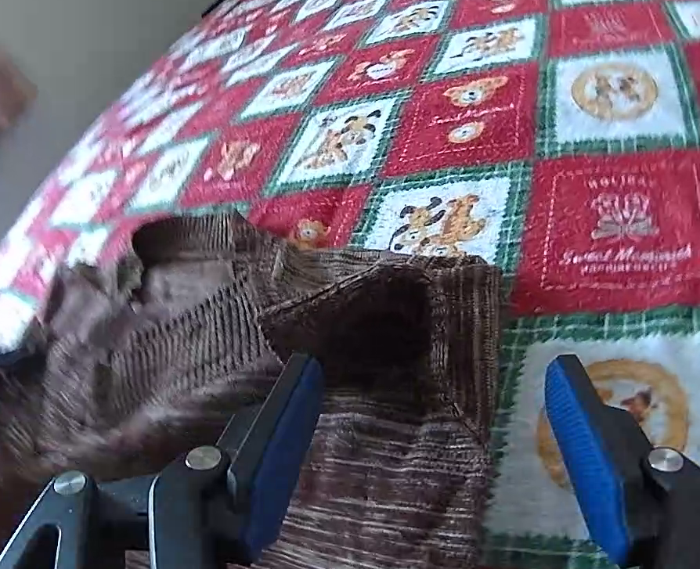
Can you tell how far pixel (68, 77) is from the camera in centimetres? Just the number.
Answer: 138.6
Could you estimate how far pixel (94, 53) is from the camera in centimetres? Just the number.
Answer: 144.7
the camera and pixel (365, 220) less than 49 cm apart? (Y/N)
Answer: Y
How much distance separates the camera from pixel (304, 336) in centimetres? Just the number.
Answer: 17.6
